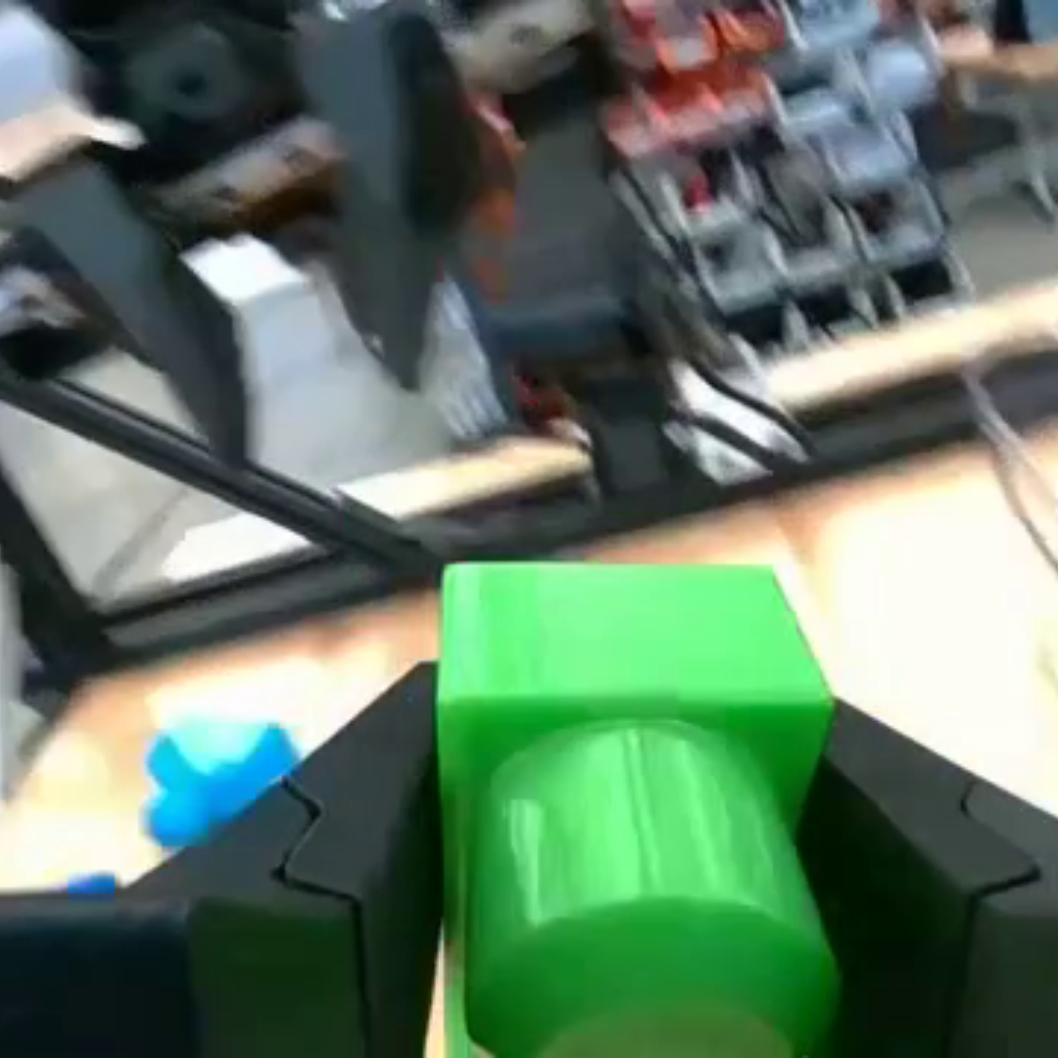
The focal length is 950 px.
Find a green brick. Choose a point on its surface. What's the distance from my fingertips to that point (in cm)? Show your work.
Where the fingertips would meet: pixel (587, 695), depth ~ 10.9 cm
Green brick: pixel (630, 789), depth ~ 6.8 cm
Ahead = object depth - fingertip depth = 6.8 - 10.9 = -4.1 cm
Right of the fingertips ~ -0.1 cm
Down from the fingertips ~ 0.0 cm
Straight-line distance = sqrt(ahead**2 + right**2 + down**2) = sqrt((-4.1)**2 + (-0.1)**2 + 0.0**2) = 4.1 cm
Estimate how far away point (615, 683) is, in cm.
7.4
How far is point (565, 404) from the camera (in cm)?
49.6
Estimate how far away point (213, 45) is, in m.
0.214
